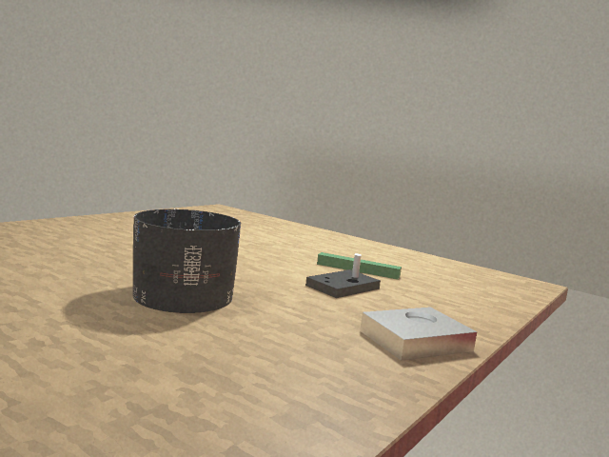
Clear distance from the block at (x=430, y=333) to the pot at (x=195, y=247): 19.5 centimetres
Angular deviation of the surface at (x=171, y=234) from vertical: 0°
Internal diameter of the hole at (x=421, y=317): 4.3 centimetres
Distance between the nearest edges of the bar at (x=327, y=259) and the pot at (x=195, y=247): 26.2 centimetres
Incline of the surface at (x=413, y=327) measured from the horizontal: 3°
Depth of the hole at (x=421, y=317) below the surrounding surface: 0.7 centimetres
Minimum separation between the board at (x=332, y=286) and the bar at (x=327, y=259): 5.1 centimetres
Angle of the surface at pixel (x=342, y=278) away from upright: 89°
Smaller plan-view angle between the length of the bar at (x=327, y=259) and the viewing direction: 72°
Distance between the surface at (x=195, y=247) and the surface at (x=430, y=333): 32.7 centimetres
